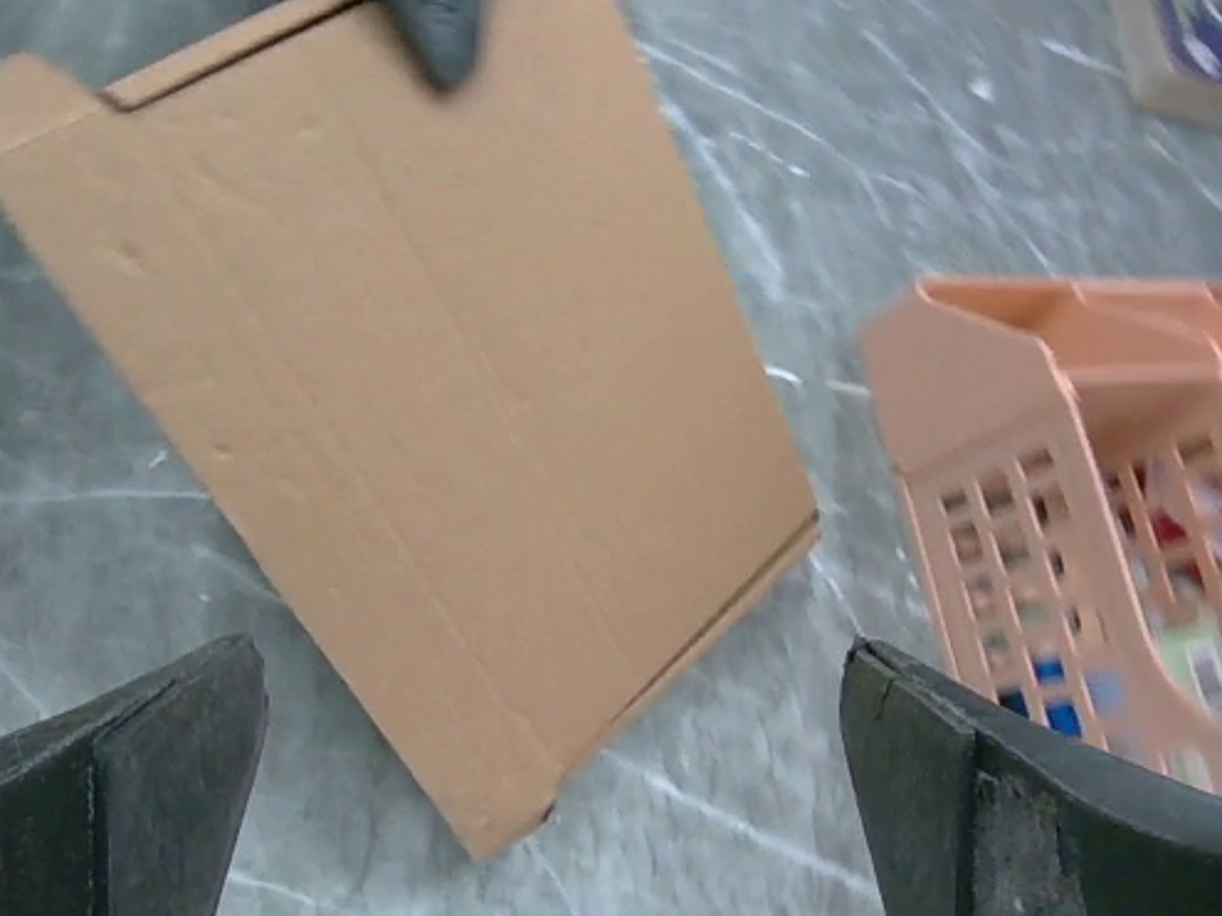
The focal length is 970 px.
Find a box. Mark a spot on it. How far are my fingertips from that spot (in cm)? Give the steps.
Where the fingertips would meet: at (568, 651), depth ~ 14.9 cm
Box: at (435, 337), depth ~ 23.2 cm
Ahead = object depth - fingertip depth = 23.2 - 14.9 = 8.3 cm
Right of the fingertips ~ -3.3 cm
Down from the fingertips ~ -6.5 cm
Straight-line distance = sqrt(ahead**2 + right**2 + down**2) = sqrt(8.3**2 + (-3.3)**2 + (-6.5)**2) = 11.0 cm
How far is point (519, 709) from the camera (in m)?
0.253
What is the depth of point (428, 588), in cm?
23.6
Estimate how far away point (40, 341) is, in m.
0.293
